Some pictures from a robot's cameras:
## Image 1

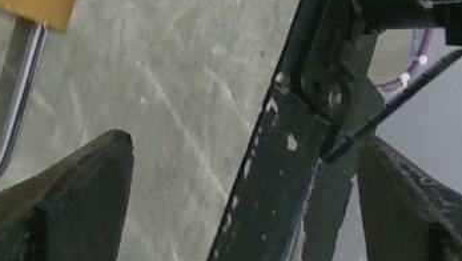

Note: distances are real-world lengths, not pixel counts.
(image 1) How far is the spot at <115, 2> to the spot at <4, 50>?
5.5 centimeters.
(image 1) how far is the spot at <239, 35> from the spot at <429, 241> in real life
24.6 centimeters.
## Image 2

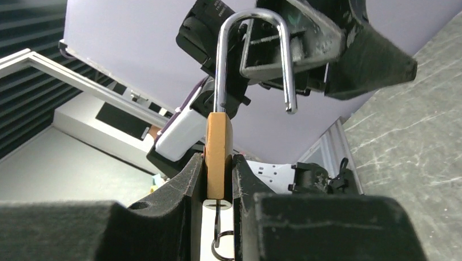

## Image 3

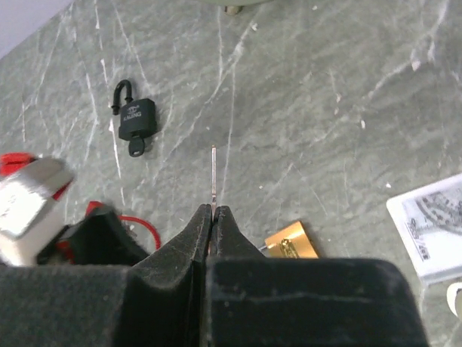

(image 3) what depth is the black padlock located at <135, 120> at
45.2 centimeters.
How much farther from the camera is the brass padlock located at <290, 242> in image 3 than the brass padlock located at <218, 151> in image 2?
22.2 centimeters.
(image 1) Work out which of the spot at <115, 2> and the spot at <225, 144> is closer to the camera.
The spot at <115, 2>.
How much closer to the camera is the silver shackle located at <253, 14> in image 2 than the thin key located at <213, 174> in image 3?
24.5 centimeters.
